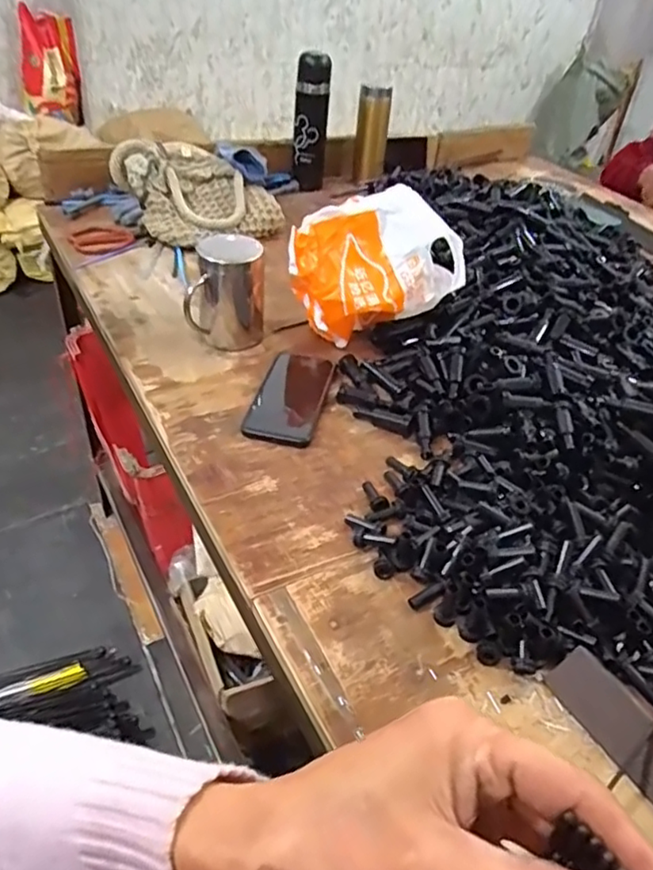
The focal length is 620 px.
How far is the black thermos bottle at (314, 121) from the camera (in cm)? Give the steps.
Edge pixels: (316, 50), (305, 191)
Actual size: about 27.0 cm
Size in pixels = sqrt((316 - 305)^2 + (191 - 50)^2) = 141 px
Depth = focal length * actual size / size in pixels = 620 * 27.0 / 141 = 118.7 cm
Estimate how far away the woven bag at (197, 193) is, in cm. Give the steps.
Edge pixels: (118, 188), (274, 196)
Actual size: about 25.8 cm
Size in pixels = sqrt((274 - 118)^2 + (196 - 188)^2) = 156 px
Depth = focal length * actual size / size in pixels = 620 * 25.8 / 156 = 102.5 cm
